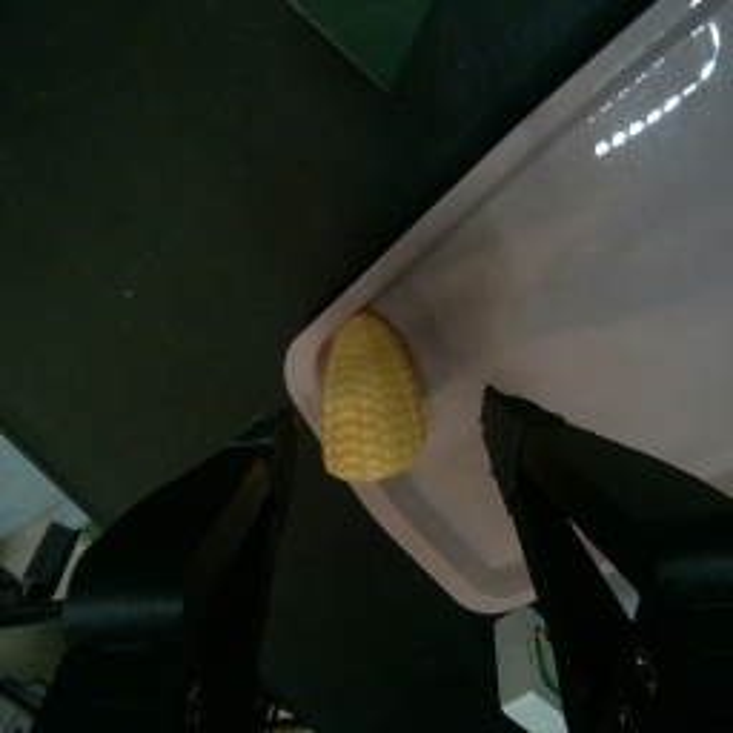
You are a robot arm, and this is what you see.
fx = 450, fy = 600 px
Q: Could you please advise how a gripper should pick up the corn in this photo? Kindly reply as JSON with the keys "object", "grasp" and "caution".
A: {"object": "corn", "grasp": "Close the fingers gently on its two long sides, near the middle.", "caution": "Avoid knocking the raised rim of the tray, and grip firmly enough that the rounded piece does not slip."}
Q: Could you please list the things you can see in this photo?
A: I can see a yellow piece of corn, a pale pinkish tray, two black gripper fingers, a dark surface, a green item at the top edge and a small white box-like object near the bottom.
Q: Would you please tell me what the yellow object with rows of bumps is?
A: It is a piece of corn on the cob, possibly a toy one.
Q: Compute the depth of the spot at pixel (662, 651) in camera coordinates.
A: 6.9 centimetres
